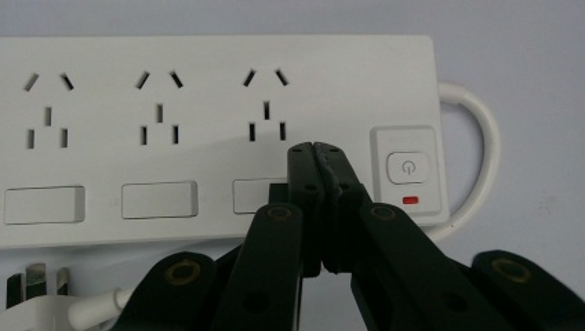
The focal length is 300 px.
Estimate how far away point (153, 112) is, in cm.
12.2
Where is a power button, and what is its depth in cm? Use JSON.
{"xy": [407, 164], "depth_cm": 12.6}
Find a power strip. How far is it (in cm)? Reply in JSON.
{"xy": [153, 123], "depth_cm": 12.2}
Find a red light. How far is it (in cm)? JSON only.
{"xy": [409, 200], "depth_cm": 12.4}
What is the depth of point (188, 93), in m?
0.12
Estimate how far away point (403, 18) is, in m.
0.16
